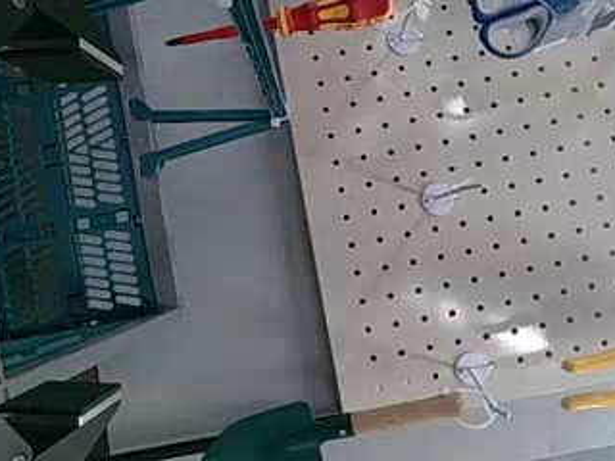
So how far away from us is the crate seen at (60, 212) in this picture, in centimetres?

The crate seen at (60, 212) sits 33.6 centimetres from the camera.

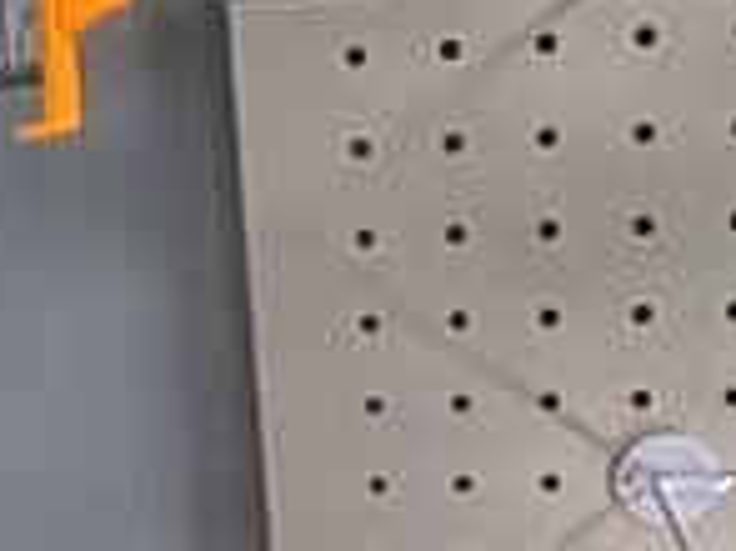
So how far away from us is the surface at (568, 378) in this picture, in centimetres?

The surface at (568, 378) sits 36.7 centimetres from the camera.

